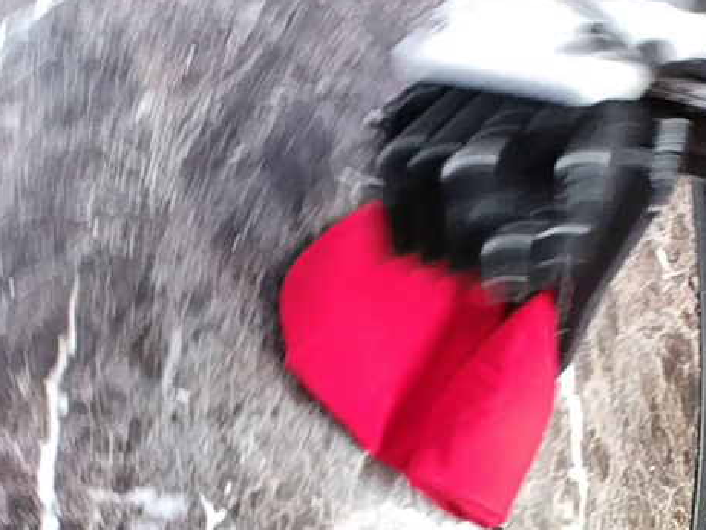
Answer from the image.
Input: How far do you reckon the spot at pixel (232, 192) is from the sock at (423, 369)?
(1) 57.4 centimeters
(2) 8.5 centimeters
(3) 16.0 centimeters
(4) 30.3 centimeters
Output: 2
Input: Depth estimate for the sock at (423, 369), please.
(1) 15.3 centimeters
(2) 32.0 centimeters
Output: 1
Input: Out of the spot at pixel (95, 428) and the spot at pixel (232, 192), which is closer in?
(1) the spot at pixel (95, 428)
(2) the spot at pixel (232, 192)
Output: 1
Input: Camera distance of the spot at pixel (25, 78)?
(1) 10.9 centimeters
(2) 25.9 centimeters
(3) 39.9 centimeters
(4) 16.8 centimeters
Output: 4
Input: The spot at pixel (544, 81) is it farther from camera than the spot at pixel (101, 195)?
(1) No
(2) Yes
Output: 1
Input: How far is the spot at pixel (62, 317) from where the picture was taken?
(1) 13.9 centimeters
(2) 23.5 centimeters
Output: 1
